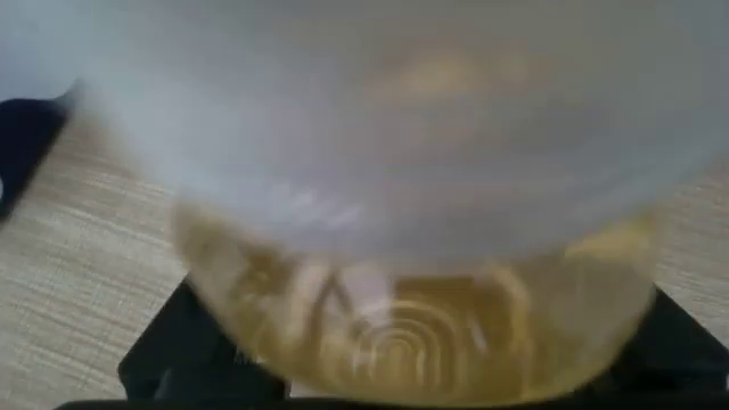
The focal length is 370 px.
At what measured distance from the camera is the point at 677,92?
0.203m

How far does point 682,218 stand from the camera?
174mm

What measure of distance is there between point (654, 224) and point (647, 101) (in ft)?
0.243

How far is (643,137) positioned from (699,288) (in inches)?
3.24

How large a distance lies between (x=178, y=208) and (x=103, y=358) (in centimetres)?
7.7

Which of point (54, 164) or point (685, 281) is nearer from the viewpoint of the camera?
point (685, 281)

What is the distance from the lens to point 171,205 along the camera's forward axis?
0.197 metres

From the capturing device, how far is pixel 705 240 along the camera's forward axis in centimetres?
16.9

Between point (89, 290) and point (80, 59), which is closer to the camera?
point (89, 290)

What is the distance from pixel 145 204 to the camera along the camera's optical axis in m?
0.198

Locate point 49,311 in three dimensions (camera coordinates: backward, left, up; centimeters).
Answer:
(-18.1, 15.4, -5.3)

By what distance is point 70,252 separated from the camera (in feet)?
0.628

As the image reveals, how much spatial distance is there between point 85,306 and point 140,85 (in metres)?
0.135

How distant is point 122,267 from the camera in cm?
18.6

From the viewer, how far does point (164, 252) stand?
18.8cm

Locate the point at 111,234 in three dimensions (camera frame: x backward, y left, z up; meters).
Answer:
(-0.193, 0.132, -0.016)

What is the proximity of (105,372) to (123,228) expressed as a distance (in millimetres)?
70

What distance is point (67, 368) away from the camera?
170mm

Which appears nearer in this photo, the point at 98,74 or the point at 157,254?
the point at 157,254

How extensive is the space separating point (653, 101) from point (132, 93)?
30.5 centimetres

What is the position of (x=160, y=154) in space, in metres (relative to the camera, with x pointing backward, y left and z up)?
(-0.215, 0.118, 0.029)
